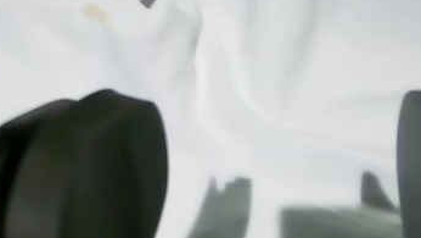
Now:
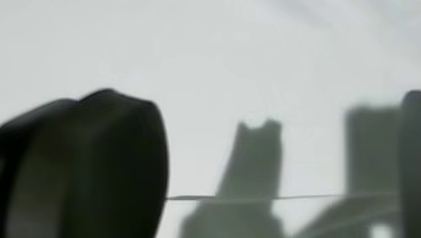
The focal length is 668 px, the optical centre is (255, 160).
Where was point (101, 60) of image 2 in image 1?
out of view
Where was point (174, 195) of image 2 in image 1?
out of view
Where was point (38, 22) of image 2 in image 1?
out of view
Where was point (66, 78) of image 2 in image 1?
out of view
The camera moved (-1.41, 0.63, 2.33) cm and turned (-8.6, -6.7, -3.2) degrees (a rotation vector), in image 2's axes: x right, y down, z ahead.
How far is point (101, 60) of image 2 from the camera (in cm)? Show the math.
In image 1: out of view, so can't triangulate
Estimated depth: about 25.8 cm
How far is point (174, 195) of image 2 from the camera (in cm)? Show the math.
In image 1: out of view, so can't triangulate
Estimated depth: about 24.3 cm
